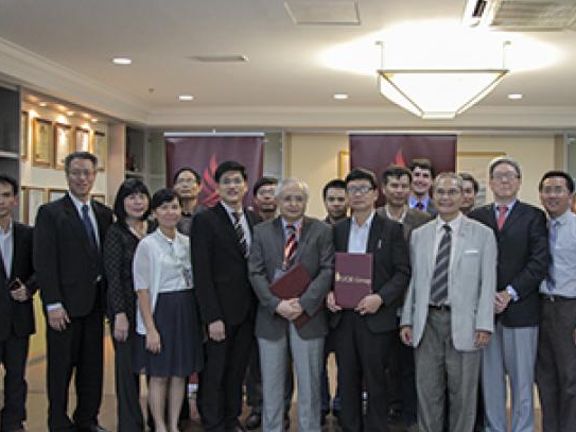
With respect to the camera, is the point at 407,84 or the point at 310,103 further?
the point at 310,103

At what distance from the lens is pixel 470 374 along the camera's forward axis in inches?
143

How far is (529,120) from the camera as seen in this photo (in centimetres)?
854

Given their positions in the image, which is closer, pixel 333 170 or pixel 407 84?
pixel 407 84

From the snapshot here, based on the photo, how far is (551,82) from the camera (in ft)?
22.4

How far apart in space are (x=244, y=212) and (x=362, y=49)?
2.13m

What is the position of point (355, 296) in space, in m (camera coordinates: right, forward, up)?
(0.37, 3.70, -0.44)

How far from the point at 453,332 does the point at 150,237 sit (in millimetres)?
1779

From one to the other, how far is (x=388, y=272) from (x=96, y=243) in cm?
178

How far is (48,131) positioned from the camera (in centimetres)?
734

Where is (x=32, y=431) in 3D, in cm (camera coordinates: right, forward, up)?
(-165, 454, -140)

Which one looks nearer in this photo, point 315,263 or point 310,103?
point 315,263

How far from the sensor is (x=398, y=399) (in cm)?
458

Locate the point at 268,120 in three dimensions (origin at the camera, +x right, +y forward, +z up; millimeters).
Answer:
(-242, 8867, 1235)

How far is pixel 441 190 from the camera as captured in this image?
364 cm

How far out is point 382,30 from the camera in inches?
197

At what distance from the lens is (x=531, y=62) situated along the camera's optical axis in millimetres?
5915

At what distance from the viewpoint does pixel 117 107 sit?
8.10 m

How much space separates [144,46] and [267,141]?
3.74 metres

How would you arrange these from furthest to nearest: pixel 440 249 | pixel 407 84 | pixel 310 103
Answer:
pixel 310 103, pixel 407 84, pixel 440 249

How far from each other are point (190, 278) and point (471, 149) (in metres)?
6.20

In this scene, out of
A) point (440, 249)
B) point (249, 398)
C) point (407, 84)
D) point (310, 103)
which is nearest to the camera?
point (440, 249)

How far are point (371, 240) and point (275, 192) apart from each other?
705 mm
